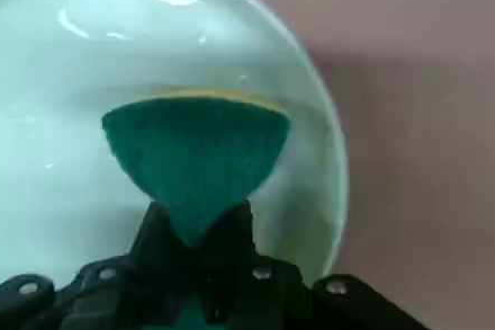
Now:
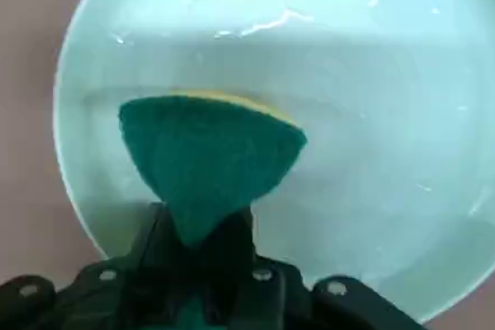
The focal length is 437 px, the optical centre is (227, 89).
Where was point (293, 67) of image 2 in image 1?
hidden
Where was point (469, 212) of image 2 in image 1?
hidden
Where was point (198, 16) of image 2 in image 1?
[21, 70]
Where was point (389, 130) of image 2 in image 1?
hidden
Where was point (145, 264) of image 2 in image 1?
on the gripper
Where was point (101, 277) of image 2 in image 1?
on the gripper
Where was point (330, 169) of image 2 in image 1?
hidden
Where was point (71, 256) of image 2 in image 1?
out of view
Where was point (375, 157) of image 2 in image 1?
hidden
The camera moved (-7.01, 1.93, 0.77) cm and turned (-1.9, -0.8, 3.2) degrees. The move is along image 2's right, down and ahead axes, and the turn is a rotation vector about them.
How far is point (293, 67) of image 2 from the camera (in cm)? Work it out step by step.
Same point in image 1: hidden, so can't triangulate
Estimated depth: about 17.1 cm
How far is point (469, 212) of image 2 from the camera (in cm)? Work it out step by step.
Same point in image 1: hidden, so can't triangulate
Estimated depth: about 17.1 cm
